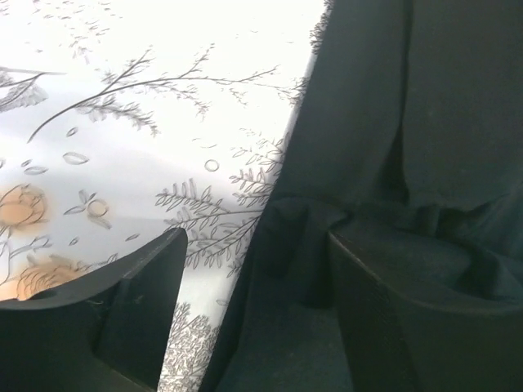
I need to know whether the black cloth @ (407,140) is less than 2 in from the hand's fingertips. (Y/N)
N
